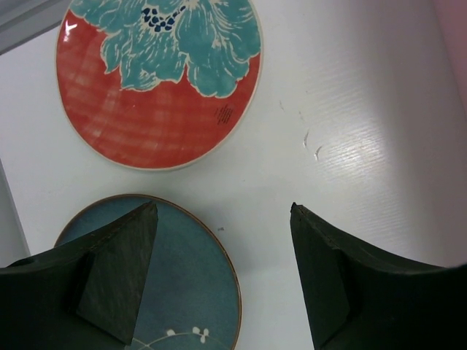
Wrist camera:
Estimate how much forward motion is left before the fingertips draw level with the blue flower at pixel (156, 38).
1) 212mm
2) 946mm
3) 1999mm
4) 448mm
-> 1) 212mm
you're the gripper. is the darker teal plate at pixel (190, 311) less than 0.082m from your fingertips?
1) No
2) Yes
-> 1) No
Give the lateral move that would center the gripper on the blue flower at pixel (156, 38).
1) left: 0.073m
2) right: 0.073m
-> 1) left: 0.073m
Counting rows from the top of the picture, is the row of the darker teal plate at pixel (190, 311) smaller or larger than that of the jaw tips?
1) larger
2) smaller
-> 1) larger
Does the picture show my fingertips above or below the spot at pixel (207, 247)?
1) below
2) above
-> 2) above
